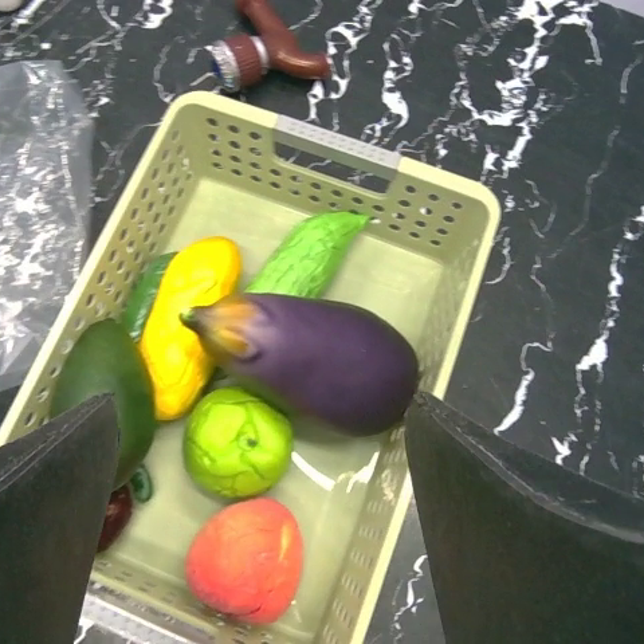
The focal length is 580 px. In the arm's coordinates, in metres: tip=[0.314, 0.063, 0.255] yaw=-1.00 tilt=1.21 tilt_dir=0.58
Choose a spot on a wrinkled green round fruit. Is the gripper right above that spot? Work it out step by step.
Wrinkled green round fruit: at (236, 435)
Going straight down, the gripper lands at: (268, 471)
Error right in the image ≈ -0.016 m
Error up in the image ≈ 0.019 m
Image right, in the arm's axes = (cos(yaw), sin(yaw)) = (cos(-1.00), sin(-1.00)) = (0.540, -0.841)
Image up, in the arm's axes = (-sin(yaw), cos(yaw)) = (0.841, 0.540)
Move = error right × image right + error up × image up = -0.016 × (0.540, -0.841) + 0.019 × (0.841, 0.540) = (0.007, 0.024) m
Goal = tip + move = (0.314, 0.063) + (0.007, 0.024) = (0.321, 0.087) m
Distance to move = √(0.007² + 0.024²) = 0.025 m
Lined up (within 0.02 m)? 0.025 ≥ 0.02, so no
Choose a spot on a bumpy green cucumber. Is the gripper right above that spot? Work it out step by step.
Bumpy green cucumber: at (303, 262)
Going straight down, the gripper lands at: (268, 471)
Error right in the image ≈ 0.024 m
Error up in the image ≈ 0.130 m
Image right, in the arm's axes = (cos(yaw), sin(yaw)) = (cos(-1.00), sin(-1.00)) = (0.540, -0.841)
Image up, in the arm's axes = (-sin(yaw), cos(yaw)) = (0.841, 0.540)
Move = error right × image right + error up × image up = 0.024 × (0.540, -0.841) + 0.130 × (0.841, 0.540) = (0.122, 0.050) m
Goal = tip + move = (0.314, 0.063) + (0.122, 0.050) = (0.436, 0.113) m
Distance to move = √(0.122² + 0.050²) = 0.132 m
Lined up (within 0.02 m)? 0.132 ≥ 0.02, so no
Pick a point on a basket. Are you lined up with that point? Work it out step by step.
Basket: at (218, 184)
Going straight down, the gripper lands at: (268, 471)
Error right in the image ≈ -0.035 m
Error up in the image ≈ 0.212 m
Image right, in the arm's axes = (cos(yaw), sin(yaw)) = (cos(-1.00), sin(-1.00)) = (0.540, -0.841)
Image up, in the arm's axes = (-sin(yaw), cos(yaw)) = (0.841, 0.540)
Move = error right × image right + error up × image up = -0.035 × (0.540, -0.841) + 0.212 × (0.841, 0.540) = (0.159, 0.144) m
Goal = tip + move = (0.314, 0.063) + (0.159, 0.144) = (0.473, 0.207) m
Distance to move = √(0.159² + 0.144²) = 0.215 m
Lined up (within 0.02 m)? 0.215 ≥ 0.02, so no
